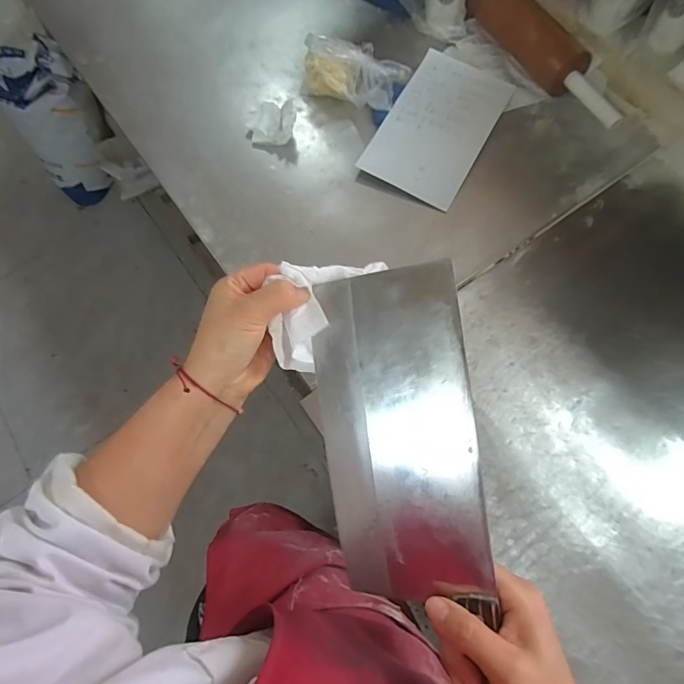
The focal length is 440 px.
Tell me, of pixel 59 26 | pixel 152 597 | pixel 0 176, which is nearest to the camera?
pixel 59 26

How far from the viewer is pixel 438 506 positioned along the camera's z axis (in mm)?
294

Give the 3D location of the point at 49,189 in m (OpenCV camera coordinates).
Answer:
(-0.944, -0.489, 1.376)

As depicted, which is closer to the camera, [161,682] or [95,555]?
[161,682]

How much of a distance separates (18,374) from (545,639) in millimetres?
1465

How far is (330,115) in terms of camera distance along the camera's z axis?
0.798 meters

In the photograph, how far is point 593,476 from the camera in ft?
2.024

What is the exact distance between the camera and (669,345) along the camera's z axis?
68.6cm

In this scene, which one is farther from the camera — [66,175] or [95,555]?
[66,175]

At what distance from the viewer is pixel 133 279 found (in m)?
1.459

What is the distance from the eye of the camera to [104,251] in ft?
4.695

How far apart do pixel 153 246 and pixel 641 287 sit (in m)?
1.356

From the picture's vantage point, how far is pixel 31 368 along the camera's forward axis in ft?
4.180

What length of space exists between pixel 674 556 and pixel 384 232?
0.586 metres

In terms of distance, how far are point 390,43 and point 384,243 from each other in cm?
41.4

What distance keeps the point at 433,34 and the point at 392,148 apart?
26.6 cm

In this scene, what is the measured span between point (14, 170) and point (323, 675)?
1656 millimetres

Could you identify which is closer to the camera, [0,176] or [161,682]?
[161,682]

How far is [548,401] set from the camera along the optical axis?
660 mm

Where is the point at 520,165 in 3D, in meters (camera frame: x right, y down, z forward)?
(0.291, -0.288, 0.762)

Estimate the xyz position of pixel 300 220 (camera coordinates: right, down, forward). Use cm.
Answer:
(-6.9, -19.6, 72.5)

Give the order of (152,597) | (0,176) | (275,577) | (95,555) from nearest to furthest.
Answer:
(95,555)
(275,577)
(152,597)
(0,176)

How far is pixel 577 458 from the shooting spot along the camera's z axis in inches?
24.65
